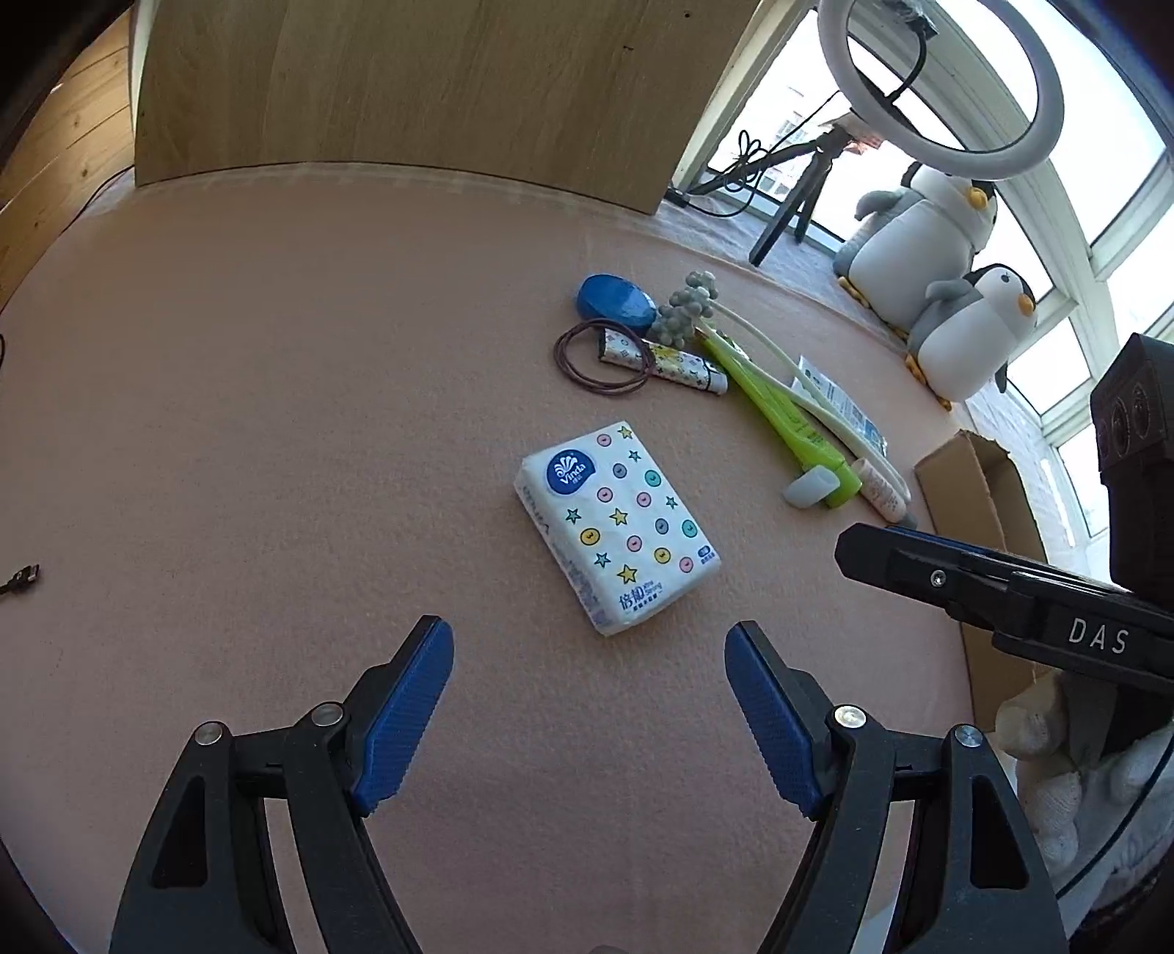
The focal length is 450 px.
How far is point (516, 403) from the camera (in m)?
0.212
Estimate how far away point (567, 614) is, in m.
0.176
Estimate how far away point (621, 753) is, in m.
0.157
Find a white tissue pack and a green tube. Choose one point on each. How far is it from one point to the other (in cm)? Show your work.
White tissue pack: pixel (617, 525), depth ≈ 16.7 cm
Green tube: pixel (789, 426), depth ≈ 25.6 cm
Gap across the image ≈ 12.5 cm
Depth gap = 25.6 − 16.7 = 8.9 cm
Total distance = √(gap across the image² + depth gap²) = √(12.5² + 8.9²) = 15.3 cm
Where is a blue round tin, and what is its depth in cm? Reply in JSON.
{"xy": [615, 299], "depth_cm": 25.7}
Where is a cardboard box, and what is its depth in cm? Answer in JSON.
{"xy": [976, 478], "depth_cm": 26.6}
